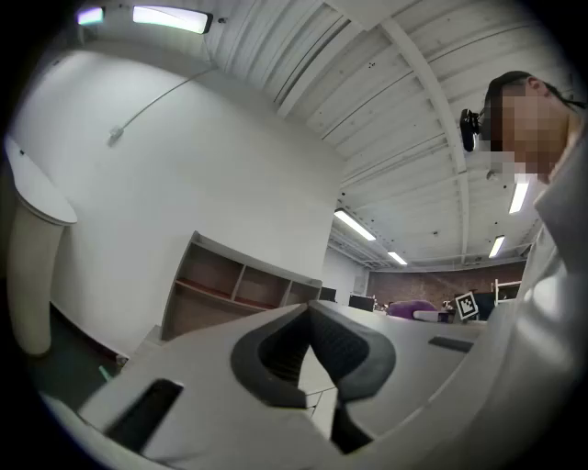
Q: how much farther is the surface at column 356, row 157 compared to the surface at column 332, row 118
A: 38.6 centimeters
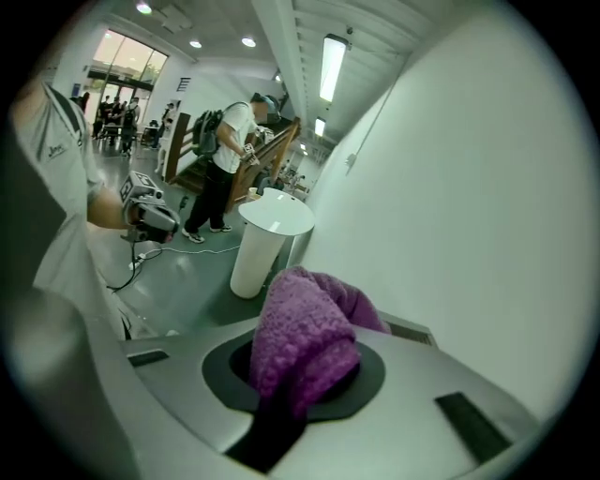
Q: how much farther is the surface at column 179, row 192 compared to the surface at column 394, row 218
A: 166.0 centimeters
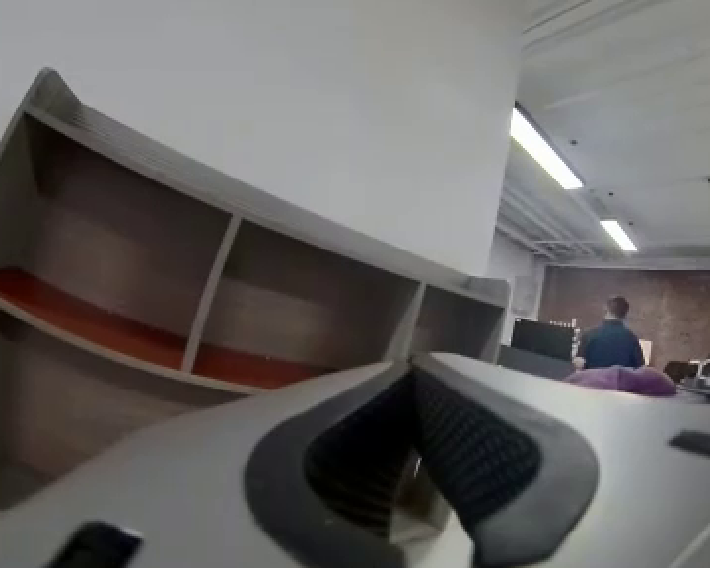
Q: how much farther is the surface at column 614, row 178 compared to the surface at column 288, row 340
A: 180.2 centimeters
